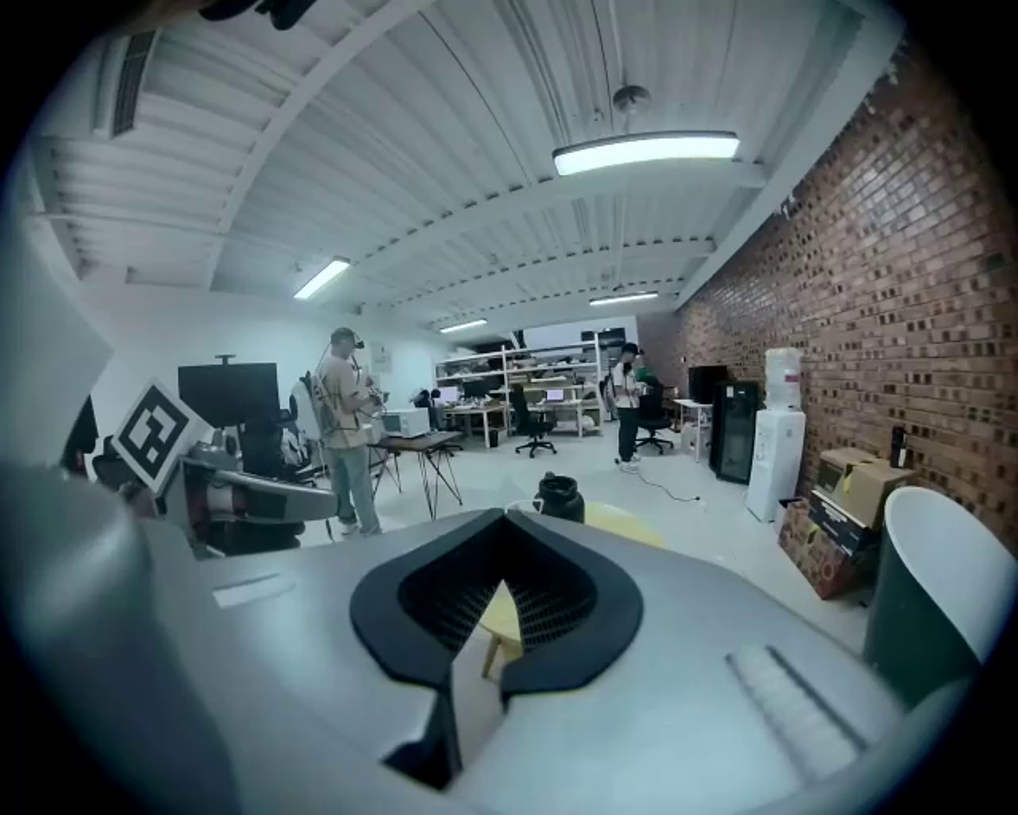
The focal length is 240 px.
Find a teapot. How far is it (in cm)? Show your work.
Position in the image: (557, 495)
Endpoints: (538, 491), (585, 502)
Span in pixels = √((585 - 538)² + (502 - 491)²) = 48 px
True span ≈ 11.5 cm
Depth = focal length · true span / span in pixels = 240 · 11.5 / 48 = 57.5 cm
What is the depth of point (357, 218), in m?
1.816
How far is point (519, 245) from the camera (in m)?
2.791
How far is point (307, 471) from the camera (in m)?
2.721
